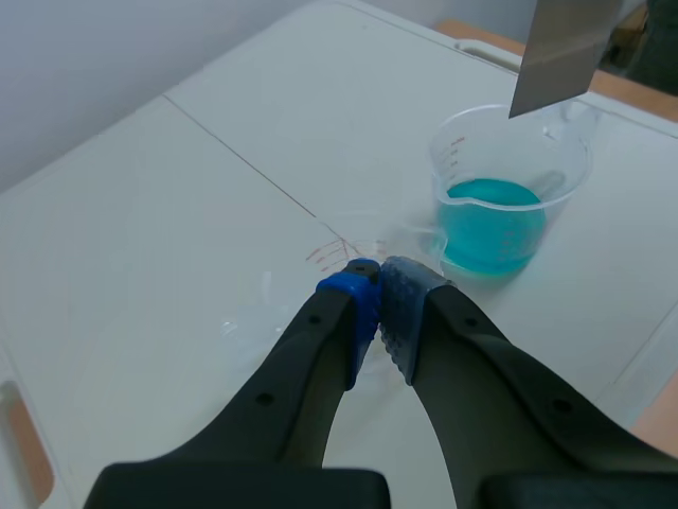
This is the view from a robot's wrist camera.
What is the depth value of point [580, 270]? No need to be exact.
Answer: About 30cm.
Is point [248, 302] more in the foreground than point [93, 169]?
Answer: yes
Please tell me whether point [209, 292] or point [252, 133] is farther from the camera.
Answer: Point [252, 133], I'd say.
